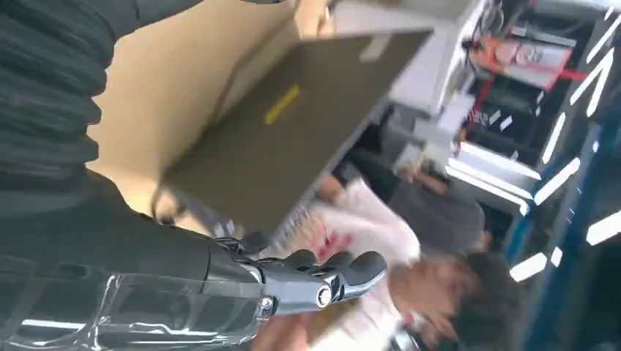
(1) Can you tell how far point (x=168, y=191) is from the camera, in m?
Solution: 0.499 m
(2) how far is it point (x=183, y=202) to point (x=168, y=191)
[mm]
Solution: 40 mm
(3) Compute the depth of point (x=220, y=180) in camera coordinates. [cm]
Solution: 39.3 cm
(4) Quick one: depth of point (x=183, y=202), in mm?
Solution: 532 mm
